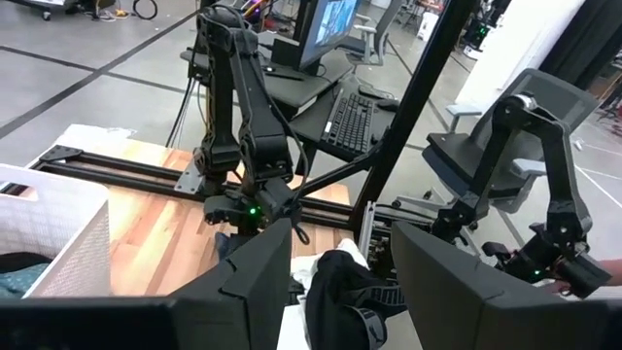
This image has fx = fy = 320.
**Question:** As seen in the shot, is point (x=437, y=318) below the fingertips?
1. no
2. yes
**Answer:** 2

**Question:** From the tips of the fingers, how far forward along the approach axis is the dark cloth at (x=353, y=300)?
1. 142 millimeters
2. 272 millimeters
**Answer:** 2

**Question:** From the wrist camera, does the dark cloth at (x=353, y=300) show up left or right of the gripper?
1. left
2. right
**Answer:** 2

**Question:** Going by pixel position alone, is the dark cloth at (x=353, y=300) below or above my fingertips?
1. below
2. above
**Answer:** 1

